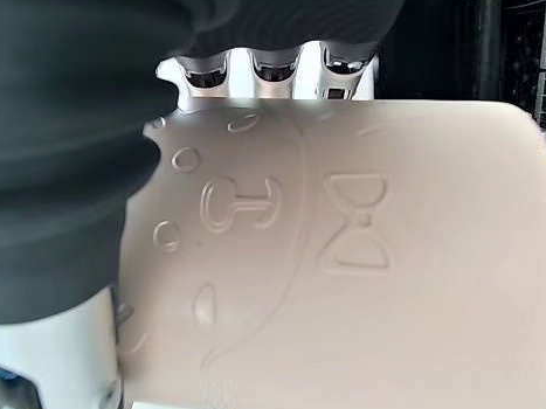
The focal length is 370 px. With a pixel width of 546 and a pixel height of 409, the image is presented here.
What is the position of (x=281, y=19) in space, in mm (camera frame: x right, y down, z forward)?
(2, -38, 74)

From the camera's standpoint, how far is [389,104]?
3.85 inches

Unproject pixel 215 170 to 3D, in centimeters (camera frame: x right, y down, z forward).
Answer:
(-1.4, -0.9, 9.1)

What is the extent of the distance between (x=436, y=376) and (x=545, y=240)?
3.7cm

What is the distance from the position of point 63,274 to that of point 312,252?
50 millimetres

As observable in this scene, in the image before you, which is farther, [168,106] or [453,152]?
[453,152]

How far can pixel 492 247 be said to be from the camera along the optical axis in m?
0.081

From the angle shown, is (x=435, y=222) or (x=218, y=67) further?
(x=218, y=67)

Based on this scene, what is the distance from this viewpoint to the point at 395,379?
83 mm

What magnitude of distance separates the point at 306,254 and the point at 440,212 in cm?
3.1

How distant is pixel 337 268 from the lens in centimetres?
8.3

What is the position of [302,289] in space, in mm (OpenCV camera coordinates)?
(6, 19, 84)

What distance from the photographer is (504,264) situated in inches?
3.15

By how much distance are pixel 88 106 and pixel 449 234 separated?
0.075 metres

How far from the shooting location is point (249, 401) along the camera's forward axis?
0.091 meters

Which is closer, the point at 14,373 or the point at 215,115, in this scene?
the point at 14,373

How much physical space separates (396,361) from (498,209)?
40mm

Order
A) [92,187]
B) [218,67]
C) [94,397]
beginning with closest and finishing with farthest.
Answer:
[92,187] → [94,397] → [218,67]

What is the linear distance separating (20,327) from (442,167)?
0.093m

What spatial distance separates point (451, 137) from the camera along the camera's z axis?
91mm

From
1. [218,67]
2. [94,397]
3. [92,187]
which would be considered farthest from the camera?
[218,67]

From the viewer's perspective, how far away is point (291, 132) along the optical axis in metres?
0.093

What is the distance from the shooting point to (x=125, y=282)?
3.47 inches
